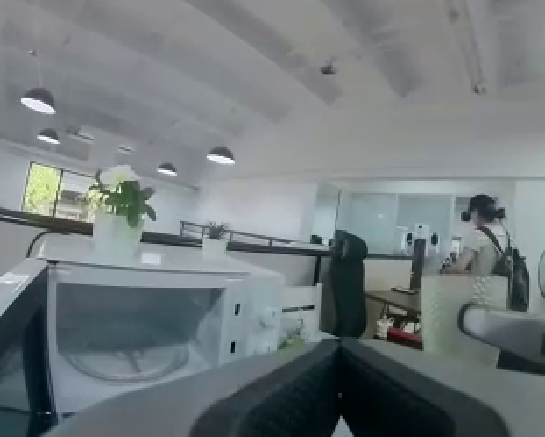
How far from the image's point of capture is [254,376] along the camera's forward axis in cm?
7.8

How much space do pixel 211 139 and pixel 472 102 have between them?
5177mm

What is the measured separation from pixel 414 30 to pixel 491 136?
5.582 ft

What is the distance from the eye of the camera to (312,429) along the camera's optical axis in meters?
0.080

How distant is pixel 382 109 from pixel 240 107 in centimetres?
260.1

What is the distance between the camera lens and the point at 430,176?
3.140 m

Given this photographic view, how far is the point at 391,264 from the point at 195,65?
3.999m

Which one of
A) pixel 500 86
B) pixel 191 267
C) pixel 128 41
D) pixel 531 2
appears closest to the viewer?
pixel 191 267

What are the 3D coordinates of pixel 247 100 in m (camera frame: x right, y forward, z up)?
(-0.485, 4.462, 2.049)

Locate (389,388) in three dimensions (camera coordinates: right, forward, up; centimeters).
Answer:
(3.3, 6.8, -5.3)

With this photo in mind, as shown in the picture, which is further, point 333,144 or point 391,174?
point 333,144

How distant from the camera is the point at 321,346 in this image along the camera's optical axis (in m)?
0.100

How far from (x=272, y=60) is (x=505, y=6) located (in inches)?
117.36

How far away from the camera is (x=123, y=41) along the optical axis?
331.6 centimetres

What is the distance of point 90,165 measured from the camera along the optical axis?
520.7 centimetres

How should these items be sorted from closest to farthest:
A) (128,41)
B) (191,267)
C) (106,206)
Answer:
(106,206)
(191,267)
(128,41)

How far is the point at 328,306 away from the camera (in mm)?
1407

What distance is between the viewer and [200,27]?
312.2 centimetres

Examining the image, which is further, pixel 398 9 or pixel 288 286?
pixel 398 9

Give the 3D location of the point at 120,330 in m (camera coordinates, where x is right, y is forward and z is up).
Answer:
(-0.357, 0.573, -0.255)

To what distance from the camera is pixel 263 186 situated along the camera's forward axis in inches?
211.35

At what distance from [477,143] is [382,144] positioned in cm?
139.2

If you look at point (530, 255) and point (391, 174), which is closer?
point (530, 255)
